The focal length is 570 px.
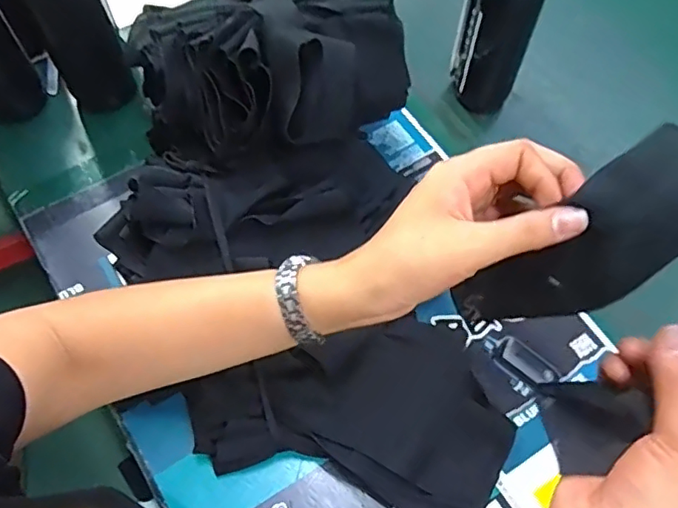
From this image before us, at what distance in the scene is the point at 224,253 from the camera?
42.7 cm

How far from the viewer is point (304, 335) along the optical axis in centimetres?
34.8

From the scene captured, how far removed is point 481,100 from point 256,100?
0.948 feet

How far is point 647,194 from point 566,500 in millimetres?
164

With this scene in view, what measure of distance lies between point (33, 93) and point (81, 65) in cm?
6.2

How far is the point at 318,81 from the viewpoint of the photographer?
16.32 inches

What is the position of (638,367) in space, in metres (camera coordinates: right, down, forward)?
(0.159, 0.062, 0.305)

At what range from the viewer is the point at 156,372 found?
35.7 cm

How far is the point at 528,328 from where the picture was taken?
482 millimetres

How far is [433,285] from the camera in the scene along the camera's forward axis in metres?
0.323

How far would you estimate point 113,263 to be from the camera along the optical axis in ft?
1.622

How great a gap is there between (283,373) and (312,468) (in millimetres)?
80

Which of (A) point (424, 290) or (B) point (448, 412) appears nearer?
(A) point (424, 290)

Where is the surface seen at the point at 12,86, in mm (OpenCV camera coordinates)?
(-301, -152, 533)

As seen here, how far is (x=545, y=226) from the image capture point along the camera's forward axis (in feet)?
1.009

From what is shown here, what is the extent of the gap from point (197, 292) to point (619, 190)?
0.244 m

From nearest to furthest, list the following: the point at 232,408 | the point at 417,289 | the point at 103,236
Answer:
the point at 417,289, the point at 232,408, the point at 103,236

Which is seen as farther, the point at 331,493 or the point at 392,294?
the point at 331,493

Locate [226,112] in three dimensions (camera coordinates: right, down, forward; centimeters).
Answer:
(-7.9, -9.7, 40.9)

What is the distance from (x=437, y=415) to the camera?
1.356 ft

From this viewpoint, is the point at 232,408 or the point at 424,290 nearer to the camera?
the point at 424,290

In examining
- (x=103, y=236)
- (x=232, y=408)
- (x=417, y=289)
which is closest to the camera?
(x=417, y=289)

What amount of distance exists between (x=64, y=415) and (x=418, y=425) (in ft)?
0.792
